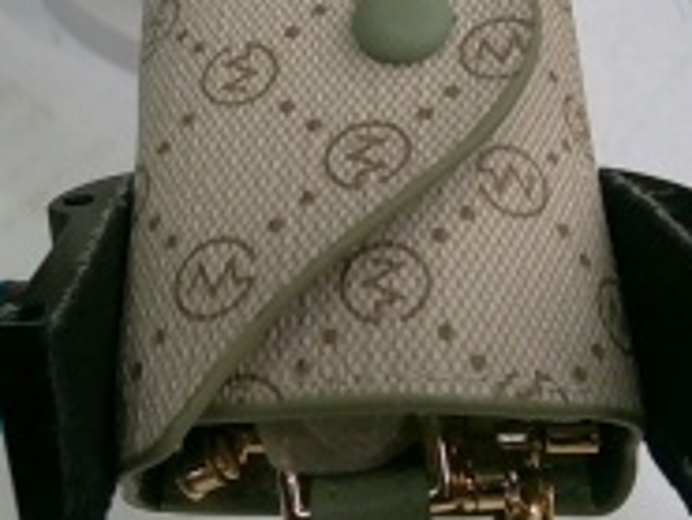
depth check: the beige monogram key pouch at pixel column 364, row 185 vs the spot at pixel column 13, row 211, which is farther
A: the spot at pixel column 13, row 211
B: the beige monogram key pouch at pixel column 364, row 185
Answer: A
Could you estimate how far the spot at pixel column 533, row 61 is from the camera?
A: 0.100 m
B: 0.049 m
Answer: A
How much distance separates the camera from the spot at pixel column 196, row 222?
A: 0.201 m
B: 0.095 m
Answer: B
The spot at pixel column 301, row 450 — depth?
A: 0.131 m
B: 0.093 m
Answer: B
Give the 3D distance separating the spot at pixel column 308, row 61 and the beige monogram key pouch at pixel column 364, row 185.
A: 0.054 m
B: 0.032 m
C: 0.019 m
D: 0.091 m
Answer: C
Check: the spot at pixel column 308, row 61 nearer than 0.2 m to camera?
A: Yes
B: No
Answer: A
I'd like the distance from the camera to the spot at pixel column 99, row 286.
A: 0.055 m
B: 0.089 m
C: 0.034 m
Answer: B
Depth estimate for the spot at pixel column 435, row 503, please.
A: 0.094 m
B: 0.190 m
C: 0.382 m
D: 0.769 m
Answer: A
